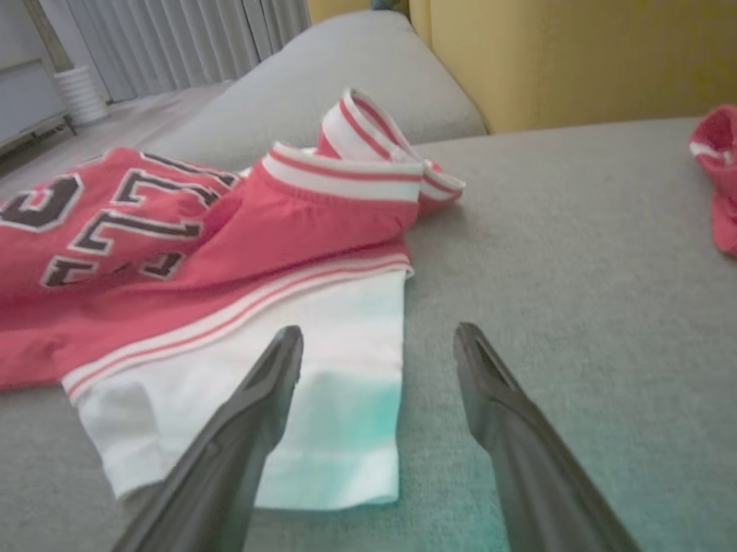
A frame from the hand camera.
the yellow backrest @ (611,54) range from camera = 429mm
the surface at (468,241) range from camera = 211mm
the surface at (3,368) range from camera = 173mm
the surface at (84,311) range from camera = 196mm
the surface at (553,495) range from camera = 59mm
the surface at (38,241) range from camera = 197mm
